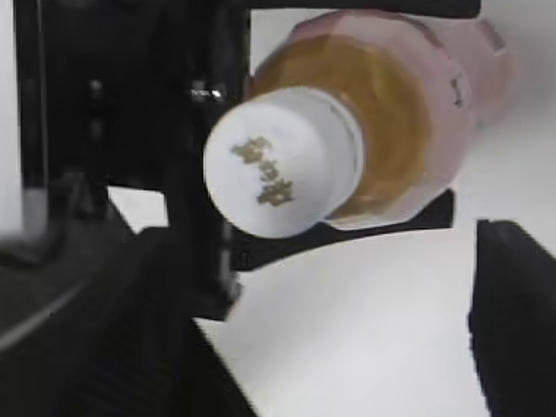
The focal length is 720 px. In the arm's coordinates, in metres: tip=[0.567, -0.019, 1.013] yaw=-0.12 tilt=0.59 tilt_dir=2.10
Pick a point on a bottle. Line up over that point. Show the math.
Bottle: at (404, 113)
Going straight down, the gripper lands at: (451, 214)
Gap right in the picture: about 0.001 m
Gap up in the picture: about 0.029 m
Picture right, in the arm's axes = (cos(yaw), sin(yaw)) = (cos(-0.12), sin(-0.12)) = (0.993, -0.120)
Picture up, in the arm's axes = (-sin(yaw), cos(yaw)) = (0.120, 0.993)
Move = gap right * picture right + gap up * picture up = 0.001 * (0.993, -0.120) + 0.029 * (0.120, 0.993) = (0.004, 0.029) m
Goal = tip + move = (0.567, -0.019) + (0.004, 0.029) = (0.571, 0.010) m
Length of the move = sqrt(0.004^2 + 0.029^2) = 0.029 m
Lined up before moving (within 0.02 m)? 0.029 >= 0.02, so no
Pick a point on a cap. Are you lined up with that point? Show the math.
Cap: at (284, 163)
Going straight down, the gripper lands at: (451, 214)
Gap right in the picture: about -0.013 m
Gap up in the picture: about 0.019 m
Picture right, in the arm's axes = (cos(yaw), sin(yaw)) = (cos(-0.12), sin(-0.12)) = (0.993, -0.120)
Picture up, in the arm's axes = (-sin(yaw), cos(yaw)) = (0.120, 0.993)
Move = gap right * picture right + gap up * picture up = -0.013 * (0.993, -0.120) + 0.019 * (0.120, 0.993) = (-0.011, 0.020) m
Goal = tip + move = (0.567, -0.019) + (-0.011, 0.020) = (0.556, 0.001) m
Length of the move = sqrt((-0.011)^2 + 0.020^2) = 0.023 m
Lined up (within 0.02 m)? 0.023 >= 0.02, so no
